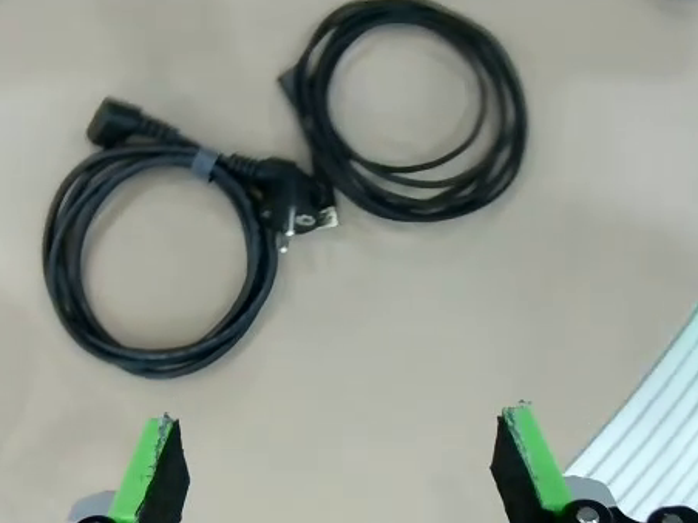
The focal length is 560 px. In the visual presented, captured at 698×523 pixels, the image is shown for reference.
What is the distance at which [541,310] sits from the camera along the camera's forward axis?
1.218 feet

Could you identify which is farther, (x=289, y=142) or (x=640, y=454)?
(x=640, y=454)

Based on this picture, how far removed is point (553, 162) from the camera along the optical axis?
1.222 feet

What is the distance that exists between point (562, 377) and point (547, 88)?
0.678 feet

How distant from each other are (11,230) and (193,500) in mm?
221

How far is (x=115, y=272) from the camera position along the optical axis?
0.338 metres

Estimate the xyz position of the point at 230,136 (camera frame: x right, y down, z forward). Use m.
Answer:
(-0.075, -0.080, 0.347)

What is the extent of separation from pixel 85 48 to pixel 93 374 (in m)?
0.221

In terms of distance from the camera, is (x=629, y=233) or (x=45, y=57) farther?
(x=629, y=233)

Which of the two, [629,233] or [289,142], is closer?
[289,142]

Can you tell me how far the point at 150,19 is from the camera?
34.1 centimetres

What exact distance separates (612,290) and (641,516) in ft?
1.168

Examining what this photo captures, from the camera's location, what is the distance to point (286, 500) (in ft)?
1.152

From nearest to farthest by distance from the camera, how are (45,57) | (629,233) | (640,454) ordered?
1. (45,57)
2. (629,233)
3. (640,454)

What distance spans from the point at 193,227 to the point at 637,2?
38.8 centimetres

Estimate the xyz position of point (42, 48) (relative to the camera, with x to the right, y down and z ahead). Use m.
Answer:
(-0.213, -0.151, 0.332)

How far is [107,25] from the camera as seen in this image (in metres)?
0.337

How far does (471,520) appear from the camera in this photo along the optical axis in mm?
367

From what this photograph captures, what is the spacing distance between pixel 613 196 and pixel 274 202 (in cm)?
24.4

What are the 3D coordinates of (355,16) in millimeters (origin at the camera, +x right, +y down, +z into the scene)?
(5, -162, 345)

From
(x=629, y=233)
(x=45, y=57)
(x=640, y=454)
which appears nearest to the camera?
(x=45, y=57)

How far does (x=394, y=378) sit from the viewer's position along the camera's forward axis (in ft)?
1.179

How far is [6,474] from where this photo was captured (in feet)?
1.073
